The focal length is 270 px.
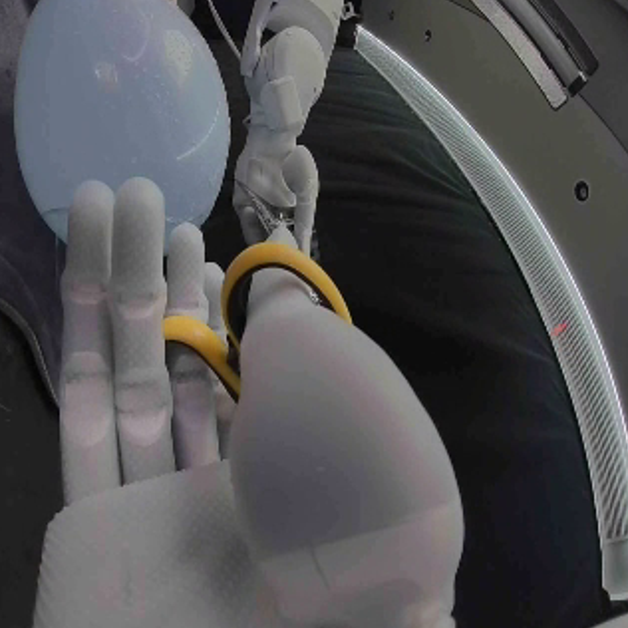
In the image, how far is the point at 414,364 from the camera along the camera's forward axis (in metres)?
0.875

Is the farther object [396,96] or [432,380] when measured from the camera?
[396,96]

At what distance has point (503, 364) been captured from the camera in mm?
1004

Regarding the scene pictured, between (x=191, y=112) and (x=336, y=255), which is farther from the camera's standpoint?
(x=336, y=255)

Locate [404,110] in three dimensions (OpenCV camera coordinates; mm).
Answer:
(741, -1254, 1844)

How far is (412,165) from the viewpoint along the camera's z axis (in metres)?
1.447

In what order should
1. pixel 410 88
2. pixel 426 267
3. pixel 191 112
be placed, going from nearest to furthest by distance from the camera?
pixel 191 112, pixel 426 267, pixel 410 88

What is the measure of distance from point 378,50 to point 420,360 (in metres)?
2.427

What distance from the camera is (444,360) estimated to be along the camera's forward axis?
91.8 cm

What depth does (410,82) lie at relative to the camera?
184.3cm

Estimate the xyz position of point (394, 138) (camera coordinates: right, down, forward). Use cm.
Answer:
(53.3, -88.5, 156.0)

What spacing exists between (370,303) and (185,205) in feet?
2.665

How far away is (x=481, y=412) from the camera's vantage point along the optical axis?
0.877m

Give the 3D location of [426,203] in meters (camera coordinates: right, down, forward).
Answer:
(0.589, -0.453, 1.309)

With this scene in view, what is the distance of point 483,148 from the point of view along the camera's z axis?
1.413 metres

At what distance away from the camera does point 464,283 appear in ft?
3.701

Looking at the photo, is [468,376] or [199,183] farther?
[468,376]

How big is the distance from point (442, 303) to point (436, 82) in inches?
58.84

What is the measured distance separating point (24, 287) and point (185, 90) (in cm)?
16.3

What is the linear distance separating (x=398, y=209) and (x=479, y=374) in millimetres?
674

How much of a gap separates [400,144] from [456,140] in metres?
0.448

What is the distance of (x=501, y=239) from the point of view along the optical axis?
55.35 inches

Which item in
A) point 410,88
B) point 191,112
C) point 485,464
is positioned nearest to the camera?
point 191,112
